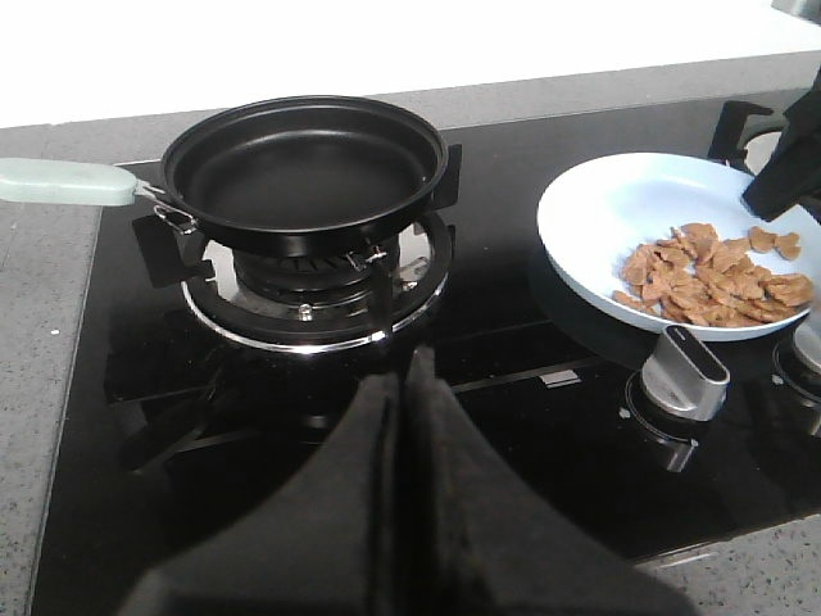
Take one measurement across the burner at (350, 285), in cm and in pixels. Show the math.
Real span ~ 16.1 cm
Edge pixels: (188, 303), (447, 275)
Span in pixels = sqrt((447 - 188)**2 + (303 - 275)**2) = 261 px
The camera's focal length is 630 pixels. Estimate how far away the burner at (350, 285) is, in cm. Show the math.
Depth = focal length * real span / span in pixels = 630 * 16.1 / 261 = 38.9 cm
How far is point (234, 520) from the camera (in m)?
0.276
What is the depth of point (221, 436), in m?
0.320
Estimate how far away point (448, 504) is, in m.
0.078
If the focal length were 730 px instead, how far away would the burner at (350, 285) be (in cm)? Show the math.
Depth = focal length * real span / span in pixels = 730 * 16.1 / 261 = 45.0 cm
